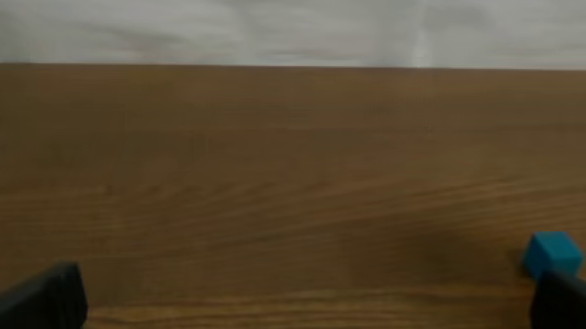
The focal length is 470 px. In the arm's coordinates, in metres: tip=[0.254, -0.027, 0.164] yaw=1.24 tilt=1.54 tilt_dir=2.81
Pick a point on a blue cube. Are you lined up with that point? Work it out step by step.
Blue cube: pixel (555, 252)
Going straight down, the gripper lands: below the picture
Gap right in the picture: about 0.175 m
Gap up in the picture: about 0.186 m
Picture right, in the arm's axes = (cos(yaw), sin(yaw)) = (cos(1.24), sin(1.24)) = (0.325, 0.946)
Picture up, in the arm's axes = (-sin(yaw), cos(yaw)) = (-0.946, 0.325)
Move = gap right * picture right + gap up * picture up = 0.175 * (0.325, 0.946) + 0.186 * (-0.946, 0.325) = (-0.119, 0.226) m
New position = tip + move = (0.254, -0.027) + (-0.119, 0.226) = (0.135, 0.199) m
Distance to move = sqrt((-0.119)^2 + 0.226^2) = 0.255 m
Lined up (within 0.02 m)? 0.255 >= 0.02, so no
